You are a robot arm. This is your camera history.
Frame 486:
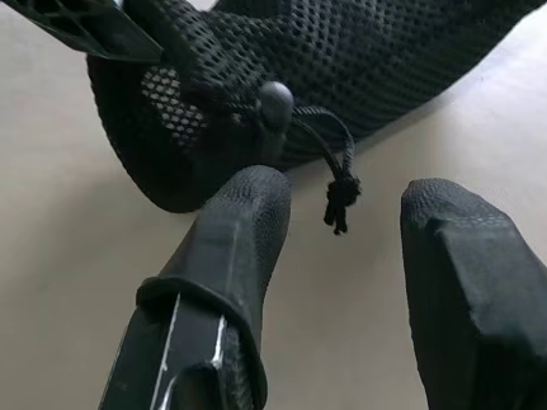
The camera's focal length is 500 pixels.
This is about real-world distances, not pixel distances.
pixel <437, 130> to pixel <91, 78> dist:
12.6 centimetres.
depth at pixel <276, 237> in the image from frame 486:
8.8 centimetres.
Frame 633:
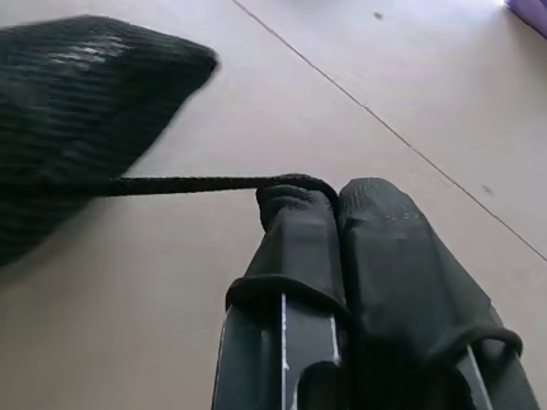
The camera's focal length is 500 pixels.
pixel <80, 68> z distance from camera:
15.0 centimetres.
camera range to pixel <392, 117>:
26.9 centimetres.
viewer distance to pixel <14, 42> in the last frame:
14.6 centimetres.
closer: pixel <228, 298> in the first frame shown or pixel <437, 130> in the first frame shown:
Pixel <228, 298> in the first frame shown.
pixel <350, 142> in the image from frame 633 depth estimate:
24.9 centimetres.
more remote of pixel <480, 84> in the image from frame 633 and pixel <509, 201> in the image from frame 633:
Pixel <480, 84> in the image from frame 633.
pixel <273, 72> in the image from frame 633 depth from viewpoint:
26.4 centimetres.
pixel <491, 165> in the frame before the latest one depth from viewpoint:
17.8 centimetres.
